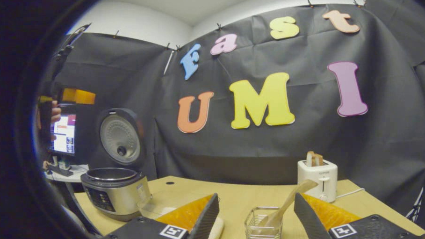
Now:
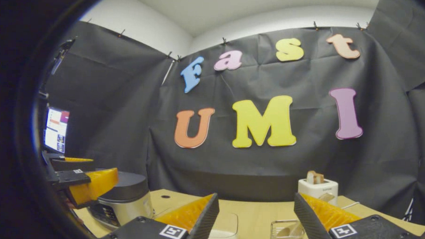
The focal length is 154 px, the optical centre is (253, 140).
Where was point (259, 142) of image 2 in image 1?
[257, 122]
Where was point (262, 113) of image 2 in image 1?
[258, 92]
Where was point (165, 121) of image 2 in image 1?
[168, 109]
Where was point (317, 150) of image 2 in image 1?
[317, 129]
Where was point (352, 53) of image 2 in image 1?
[350, 27]
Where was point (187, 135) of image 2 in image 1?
[189, 120]
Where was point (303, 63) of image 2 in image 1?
[299, 40]
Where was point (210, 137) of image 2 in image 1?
[210, 120]
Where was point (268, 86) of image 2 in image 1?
[263, 65]
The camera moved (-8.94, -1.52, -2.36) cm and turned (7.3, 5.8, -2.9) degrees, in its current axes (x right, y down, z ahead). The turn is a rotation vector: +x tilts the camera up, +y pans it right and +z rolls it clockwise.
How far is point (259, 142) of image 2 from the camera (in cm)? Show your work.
Same point in image 1: (257, 122)
Lens distortion: small
Corrected for the turn = (257, 122) rotated by (-7.3, -5.8, 2.9) degrees = (242, 142)
Shift in x = 242 - 259 = -17 px
Pixels from centre = 242 - 253 = -11 px
Depth = (focal length · move right - pixels from centre · move ahead) / shift = (154 · (-8.94) - (-11) · (-2.36)) / (-17) = (-1376.76 - 25.96) / (-17) = -1402.72 / (-17) = 82.5 cm
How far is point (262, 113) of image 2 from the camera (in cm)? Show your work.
Same point in image 1: (258, 92)
Lens distortion: too large to triangulate
Depth ≈ 85.1 cm
